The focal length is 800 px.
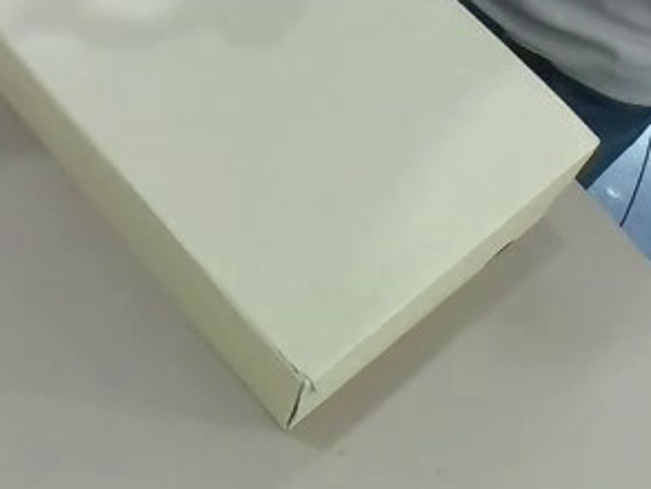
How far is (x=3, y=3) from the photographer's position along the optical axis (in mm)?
428

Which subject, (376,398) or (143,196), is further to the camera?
(376,398)

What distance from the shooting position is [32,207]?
512mm

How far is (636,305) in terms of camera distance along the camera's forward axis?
0.534 meters

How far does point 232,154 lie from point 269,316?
0.087m

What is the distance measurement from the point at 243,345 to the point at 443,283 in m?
0.108

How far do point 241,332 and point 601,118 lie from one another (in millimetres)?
503

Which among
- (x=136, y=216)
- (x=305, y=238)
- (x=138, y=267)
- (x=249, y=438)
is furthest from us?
(x=138, y=267)

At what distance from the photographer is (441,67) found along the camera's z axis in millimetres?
440

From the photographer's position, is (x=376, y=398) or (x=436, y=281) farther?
(x=376, y=398)

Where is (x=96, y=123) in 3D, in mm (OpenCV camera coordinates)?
(-117, -64, 405)

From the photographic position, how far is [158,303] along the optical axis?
0.495 meters

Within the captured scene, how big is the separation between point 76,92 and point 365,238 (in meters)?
0.170

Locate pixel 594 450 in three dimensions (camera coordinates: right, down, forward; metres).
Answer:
(0.174, 0.129, 0.489)

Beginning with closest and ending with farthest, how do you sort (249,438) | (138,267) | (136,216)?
1. (136,216)
2. (249,438)
3. (138,267)

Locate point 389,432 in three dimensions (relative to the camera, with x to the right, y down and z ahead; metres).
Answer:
(0.039, 0.113, 0.478)

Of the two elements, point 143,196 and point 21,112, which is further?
point 21,112

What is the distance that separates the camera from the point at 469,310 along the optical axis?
517 mm

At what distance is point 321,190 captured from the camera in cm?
40.2

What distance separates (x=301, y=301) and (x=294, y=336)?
1.8 cm

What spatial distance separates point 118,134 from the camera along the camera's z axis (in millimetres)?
403

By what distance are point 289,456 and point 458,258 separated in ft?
0.534

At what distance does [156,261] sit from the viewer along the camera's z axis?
46.6cm
